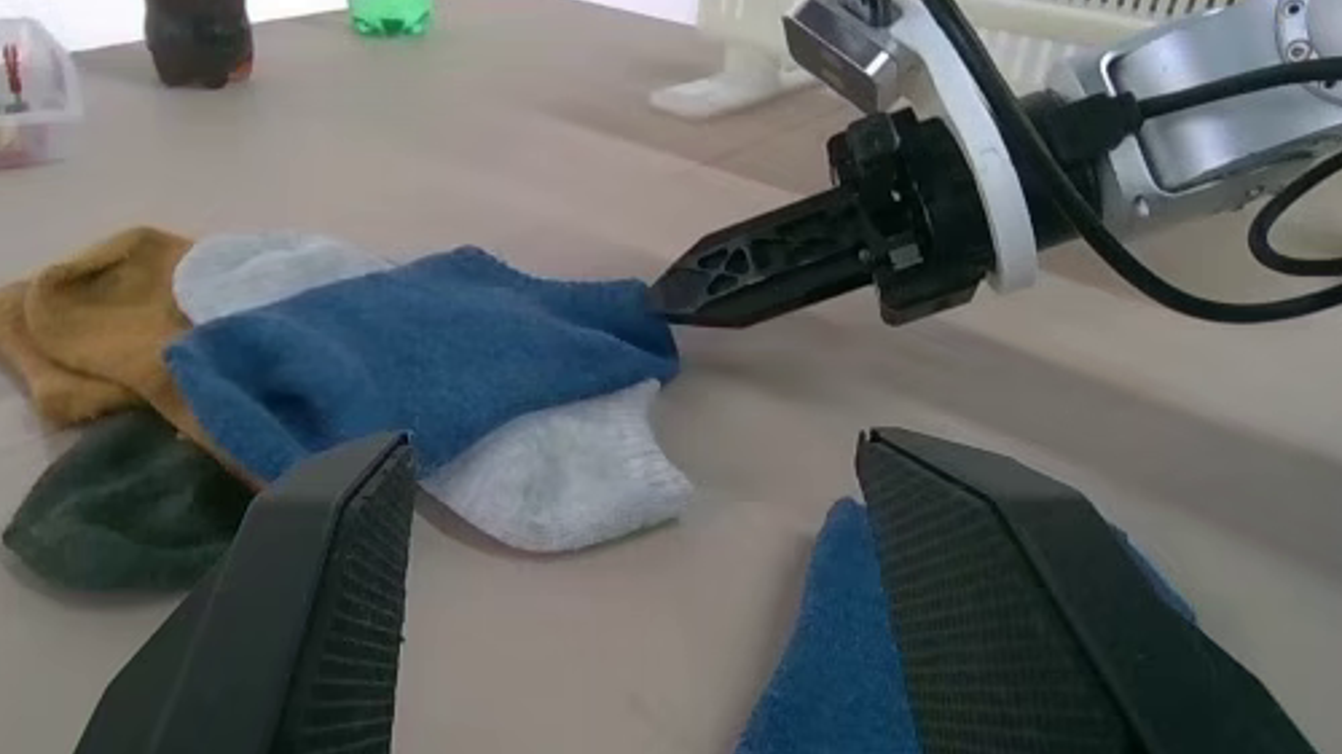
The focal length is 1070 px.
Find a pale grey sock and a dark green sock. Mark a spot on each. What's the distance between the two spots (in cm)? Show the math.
Pale grey sock: at (570, 478), depth ≈ 28.1 cm
Dark green sock: at (135, 513), depth ≈ 26.7 cm
Difference across the image ≈ 11.0 cm
Depth difference = 28.1 - 26.7 = 1.4 cm
Total distance = √(difference across the image² + depth difference²) = √(11.0² + 1.4²) = 11.1 cm
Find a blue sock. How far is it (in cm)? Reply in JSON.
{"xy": [438, 347], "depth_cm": 31.0}
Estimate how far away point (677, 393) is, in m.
0.343
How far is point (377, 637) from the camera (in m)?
0.083
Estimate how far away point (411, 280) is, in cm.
35.2
